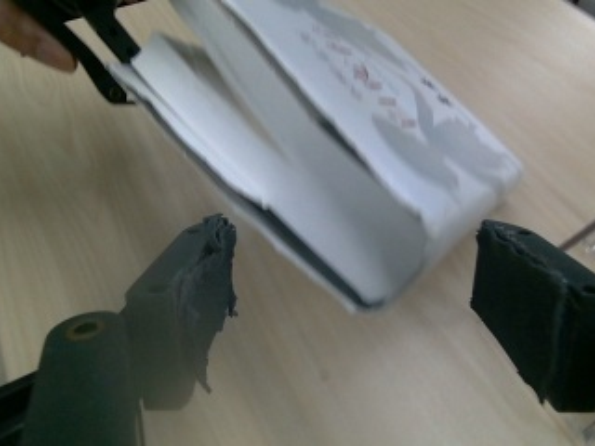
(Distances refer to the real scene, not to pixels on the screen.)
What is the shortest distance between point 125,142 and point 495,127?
0.987 feet

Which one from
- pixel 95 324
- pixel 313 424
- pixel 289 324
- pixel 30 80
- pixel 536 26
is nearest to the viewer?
pixel 95 324

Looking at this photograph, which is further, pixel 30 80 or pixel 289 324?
pixel 30 80

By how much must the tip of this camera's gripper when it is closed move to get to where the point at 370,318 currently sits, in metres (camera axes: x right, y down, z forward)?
(0.030, 0.050, 0.134)

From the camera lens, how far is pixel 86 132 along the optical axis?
0.325 m

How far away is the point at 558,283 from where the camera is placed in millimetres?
71

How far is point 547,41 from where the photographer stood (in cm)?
39.3

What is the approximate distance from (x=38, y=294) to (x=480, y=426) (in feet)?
0.888

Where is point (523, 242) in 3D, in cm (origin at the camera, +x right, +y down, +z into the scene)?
(4.9, 0.4, 8.5)

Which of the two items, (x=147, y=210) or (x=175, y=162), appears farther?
(x=175, y=162)

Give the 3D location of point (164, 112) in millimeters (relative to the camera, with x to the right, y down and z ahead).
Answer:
(-57, -47, 175)

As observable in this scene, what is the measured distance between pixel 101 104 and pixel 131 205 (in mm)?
109

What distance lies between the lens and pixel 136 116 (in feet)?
1.096

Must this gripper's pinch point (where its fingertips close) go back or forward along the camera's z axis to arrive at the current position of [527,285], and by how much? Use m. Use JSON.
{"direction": "back", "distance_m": 0.033}

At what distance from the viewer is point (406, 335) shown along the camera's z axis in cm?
24.0

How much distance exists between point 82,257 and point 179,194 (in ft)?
0.245

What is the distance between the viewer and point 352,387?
22.5 centimetres

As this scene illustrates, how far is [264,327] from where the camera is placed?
244 millimetres

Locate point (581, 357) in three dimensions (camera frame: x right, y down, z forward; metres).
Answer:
(0.050, 0.024, 0.068)

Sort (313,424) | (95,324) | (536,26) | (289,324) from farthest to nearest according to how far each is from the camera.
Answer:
(536,26), (289,324), (313,424), (95,324)

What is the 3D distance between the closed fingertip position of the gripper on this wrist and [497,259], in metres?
0.038

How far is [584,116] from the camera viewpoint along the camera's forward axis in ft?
1.104

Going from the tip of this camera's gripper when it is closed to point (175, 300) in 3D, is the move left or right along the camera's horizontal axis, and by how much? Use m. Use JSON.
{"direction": "left", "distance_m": 0.034}

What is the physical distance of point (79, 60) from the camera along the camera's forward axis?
0.184 meters

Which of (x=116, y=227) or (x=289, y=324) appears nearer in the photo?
(x=289, y=324)

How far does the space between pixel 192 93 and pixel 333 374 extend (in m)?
0.166

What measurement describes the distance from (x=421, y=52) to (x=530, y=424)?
12.62 inches
